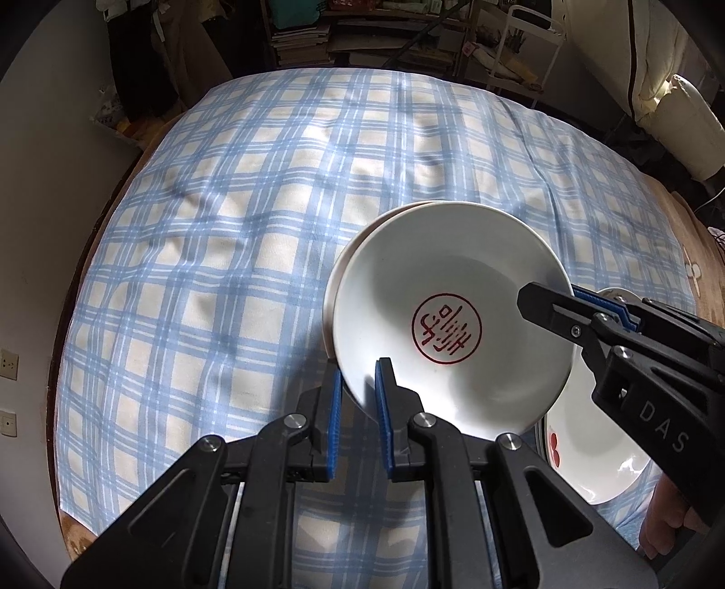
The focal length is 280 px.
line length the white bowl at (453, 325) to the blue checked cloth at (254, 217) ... 6.9 in
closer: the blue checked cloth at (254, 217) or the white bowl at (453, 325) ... the white bowl
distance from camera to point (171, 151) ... 11.0 in
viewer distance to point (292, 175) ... 9.0 in
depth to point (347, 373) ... 4.3 in
